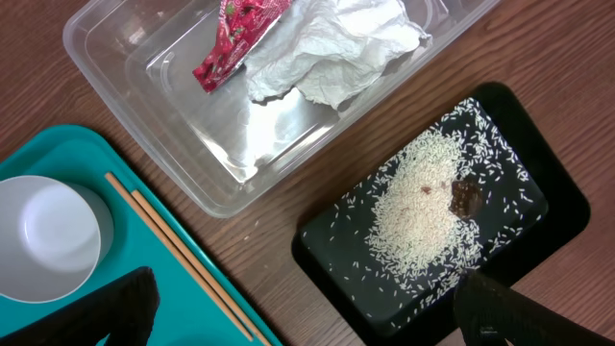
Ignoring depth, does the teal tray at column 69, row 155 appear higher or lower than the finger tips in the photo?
In the photo, the teal tray at column 69, row 155 appears higher than the finger tips.
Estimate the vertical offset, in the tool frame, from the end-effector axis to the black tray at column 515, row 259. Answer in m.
The gripper should go 0.164m down.
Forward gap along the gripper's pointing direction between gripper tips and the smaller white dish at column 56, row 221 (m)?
0.199m ahead.
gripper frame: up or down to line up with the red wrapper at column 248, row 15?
Shift up.
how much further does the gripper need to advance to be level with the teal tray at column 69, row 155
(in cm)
22.9cm or so.
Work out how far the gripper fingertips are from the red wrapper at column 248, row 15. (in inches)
I estimate 10.5in.
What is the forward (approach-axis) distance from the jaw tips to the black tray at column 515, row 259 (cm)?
Approximately 20.7cm.
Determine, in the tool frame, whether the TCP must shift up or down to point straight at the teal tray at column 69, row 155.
Shift down.
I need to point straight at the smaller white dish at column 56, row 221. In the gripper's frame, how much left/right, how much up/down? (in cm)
Move the gripper 26.2cm left and 11.1cm down.
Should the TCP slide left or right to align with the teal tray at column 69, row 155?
The answer is left.
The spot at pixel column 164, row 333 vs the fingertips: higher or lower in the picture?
The spot at pixel column 164, row 333 is lower in the picture.
